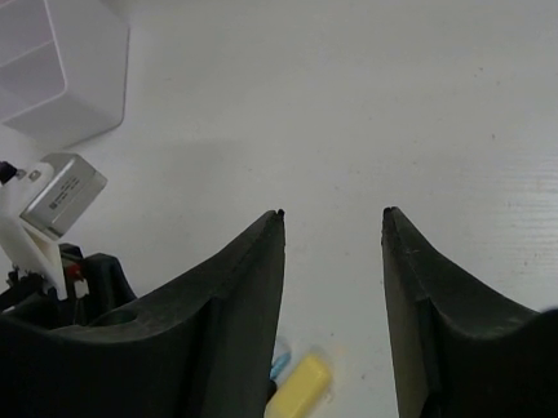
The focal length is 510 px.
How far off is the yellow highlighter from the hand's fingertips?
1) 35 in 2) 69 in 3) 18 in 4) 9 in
4
